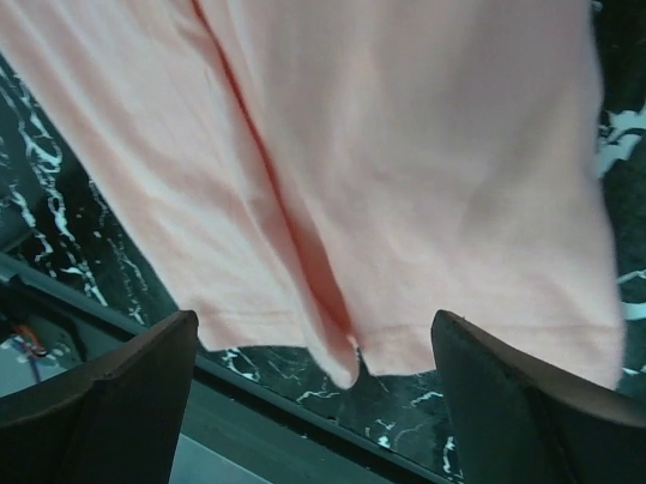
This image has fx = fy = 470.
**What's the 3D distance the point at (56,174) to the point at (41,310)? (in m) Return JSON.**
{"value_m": 0.183}

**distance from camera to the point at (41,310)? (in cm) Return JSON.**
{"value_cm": 39.4}

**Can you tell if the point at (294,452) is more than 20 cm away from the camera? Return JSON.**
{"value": true}

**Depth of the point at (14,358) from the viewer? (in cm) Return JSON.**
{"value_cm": 52.7}

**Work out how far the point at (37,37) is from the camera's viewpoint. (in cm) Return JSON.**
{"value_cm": 20.3}

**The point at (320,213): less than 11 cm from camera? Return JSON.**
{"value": false}

